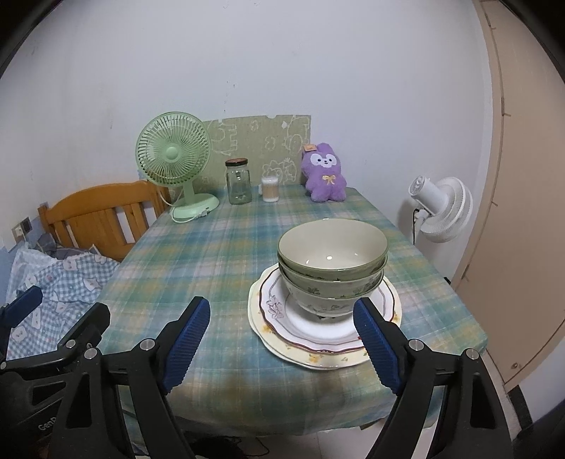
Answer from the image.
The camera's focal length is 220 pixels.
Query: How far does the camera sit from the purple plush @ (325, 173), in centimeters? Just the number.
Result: 66.4
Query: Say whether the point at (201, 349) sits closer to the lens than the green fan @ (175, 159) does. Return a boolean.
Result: true
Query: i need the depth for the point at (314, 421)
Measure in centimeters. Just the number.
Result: 17.5
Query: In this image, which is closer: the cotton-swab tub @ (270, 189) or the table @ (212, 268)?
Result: table
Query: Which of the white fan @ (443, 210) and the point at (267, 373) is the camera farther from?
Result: white fan @ (443, 210)
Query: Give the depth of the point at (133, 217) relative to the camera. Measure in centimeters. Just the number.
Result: 77.9
